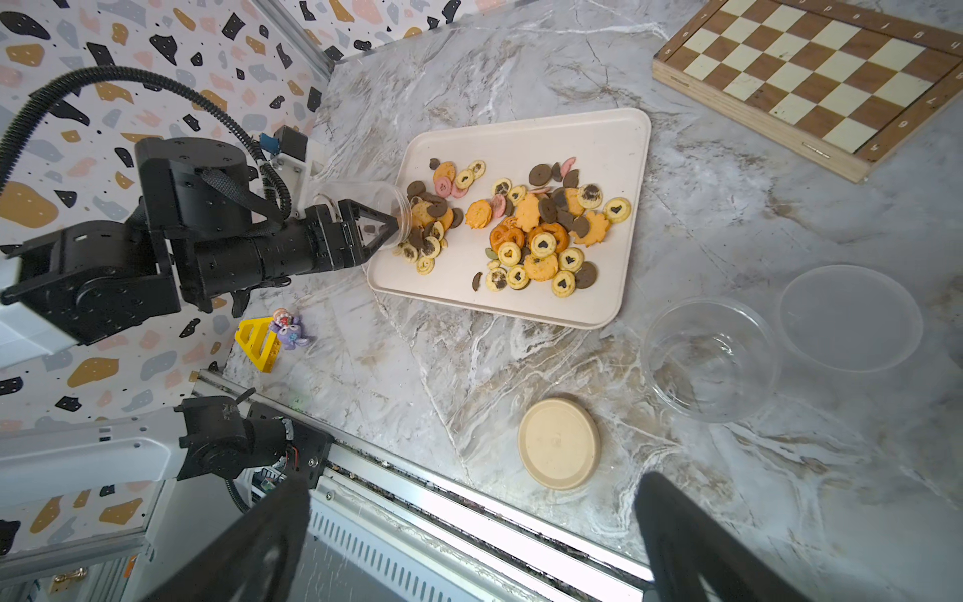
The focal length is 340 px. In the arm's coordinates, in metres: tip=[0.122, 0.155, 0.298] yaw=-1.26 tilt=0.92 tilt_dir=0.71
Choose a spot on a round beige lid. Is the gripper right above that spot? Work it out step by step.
Round beige lid: pixel (559, 442)
Spot straight below the gripper: (606, 451)
Offset right in the picture: about -0.041 m
Offset up in the picture: about 0.008 m
Picture right, in the arm's axes = (cos(yaw), sin(yaw)) = (cos(-1.26), sin(-1.26)) = (0.306, -0.952)
Picture up, in the arm's axes = (-sin(yaw), cos(yaw)) = (0.952, 0.306)
Move = offset right * picture right + offset up * picture up = -0.041 * (0.306, -0.952) + 0.008 * (0.952, 0.306) = (-0.005, 0.041) m
Target = tip + move = (0.122, 0.155) + (-0.005, 0.041) = (0.117, 0.196) m
Length of the move = sqrt((-0.005)^2 + 0.041^2) = 0.041 m
Lined up (within 0.02 m)? 0.041 >= 0.02, so no
